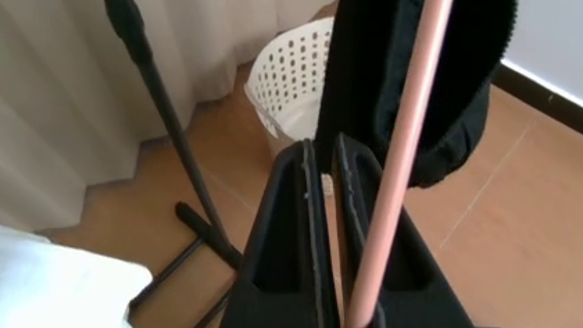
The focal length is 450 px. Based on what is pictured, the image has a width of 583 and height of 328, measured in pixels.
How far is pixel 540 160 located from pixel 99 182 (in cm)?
128.4

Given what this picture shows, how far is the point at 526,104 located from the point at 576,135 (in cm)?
16.8

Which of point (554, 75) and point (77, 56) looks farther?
point (554, 75)

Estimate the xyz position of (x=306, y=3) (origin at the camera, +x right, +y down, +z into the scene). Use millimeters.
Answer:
(49, -527, 1494)

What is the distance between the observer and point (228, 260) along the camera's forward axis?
3.864 ft

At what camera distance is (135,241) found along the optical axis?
122.9cm

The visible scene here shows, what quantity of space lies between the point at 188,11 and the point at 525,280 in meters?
1.076

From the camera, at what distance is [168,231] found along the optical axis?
1.241 m

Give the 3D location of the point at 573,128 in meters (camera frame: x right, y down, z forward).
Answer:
(0.841, -0.105, 1.337)

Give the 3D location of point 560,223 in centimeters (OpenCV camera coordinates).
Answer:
(72.4, 15.9, 120.3)

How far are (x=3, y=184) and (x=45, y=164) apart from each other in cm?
11.3

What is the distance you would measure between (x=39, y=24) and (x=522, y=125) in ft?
4.279

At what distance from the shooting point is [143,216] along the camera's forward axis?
1.268 metres

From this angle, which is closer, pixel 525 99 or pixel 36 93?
pixel 36 93

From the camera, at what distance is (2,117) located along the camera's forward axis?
0.947m

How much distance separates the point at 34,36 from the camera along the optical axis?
846 millimetres

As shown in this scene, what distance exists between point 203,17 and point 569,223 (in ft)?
3.632

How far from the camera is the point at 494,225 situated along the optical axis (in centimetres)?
121.3

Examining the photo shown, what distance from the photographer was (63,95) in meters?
0.975

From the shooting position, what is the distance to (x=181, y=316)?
3.674 feet
